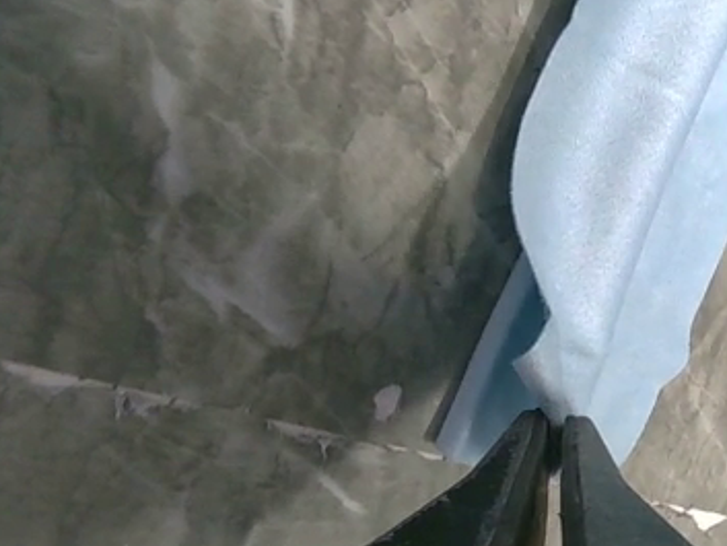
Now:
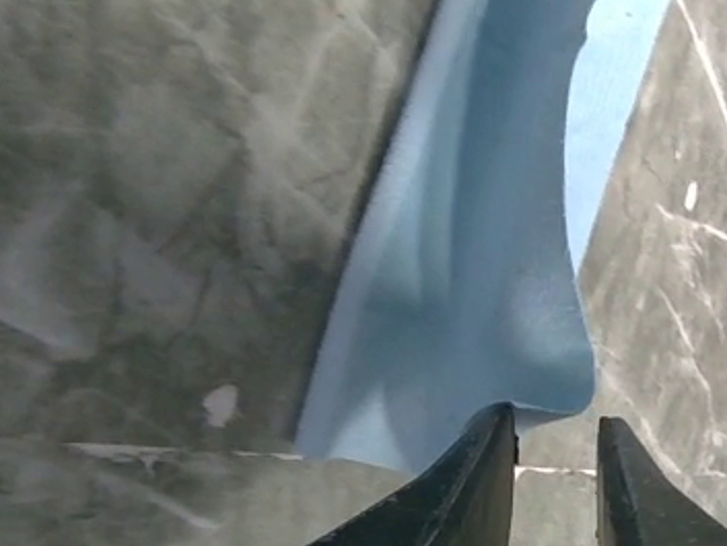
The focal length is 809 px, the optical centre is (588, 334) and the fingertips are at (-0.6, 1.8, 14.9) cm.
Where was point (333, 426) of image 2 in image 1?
[469, 433]
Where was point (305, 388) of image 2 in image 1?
[453, 395]
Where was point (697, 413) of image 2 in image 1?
out of view
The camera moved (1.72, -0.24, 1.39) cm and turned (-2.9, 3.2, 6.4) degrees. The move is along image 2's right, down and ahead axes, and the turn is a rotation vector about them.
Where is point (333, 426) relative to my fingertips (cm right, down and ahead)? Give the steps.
Match in image 1: (469, 433)
Lens distortion: small
Corrected for the turn = (469, 433) rotated by (2.9, -3.2, -6.4) degrees = (433, 408)
Shift in x = 433 - 333 = 100 px
Pixels from centre = 433 - 588 = -155 px
Depth = (focal length × move right - pixels from centre × move ahead) / shift = (809 × 1.72 - (-155) × 1.39) / 100 = (1391.48 - (-215.45)) / 100 = 1606.93 / 100 = 16.1 cm
Right of the camera = (x - centre x) × depth / focal length = (333 - 588) × 16.1 / 809 = -5.1 cm
Down from the camera = (y - centre y) × depth / focal length = (426 - 334) × 16.1 / 809 = 1.8 cm
From the fingertips = (right, down, depth) - fingertips = (-5.1, 1.8, 16.1) - (-0.6, 1.8, 14.9) = (-4.5, 0.0, 1.2) cm
Between the fingers? maybe
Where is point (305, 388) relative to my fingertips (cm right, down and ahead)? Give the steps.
Match in image 1: (453, 395)
Lens distortion: small
Corrected for the turn = (453, 395) rotated by (2.9, -3.2, -6.4) degrees = (412, 372)
Shift in x = 412 - 305 = 107 px
Pixels from centre = 412 - 588 = -176 px
Depth = (focal length × move right - pixels from centre × move ahead) / shift = (809 × 1.72 - (-176) × 1.39) / 107 = (1391.48 - (-244.64)) / 107 = 1636.12 / 107 = 15.3 cm
Right of the camera = (x - centre x) × depth / focal length = (305 - 588) × 15.3 / 809 = -5.4 cm
Down from the camera = (y - centre y) × depth / focal length = (388 - 334) × 15.3 / 809 = 1.0 cm
From the fingertips = (right, down, depth) - fingertips = (-5.4, 1.0, 15.3) - (-0.6, 1.8, 14.9) = (-4.8, -0.8, 0.4) cm
Between the fingers? maybe
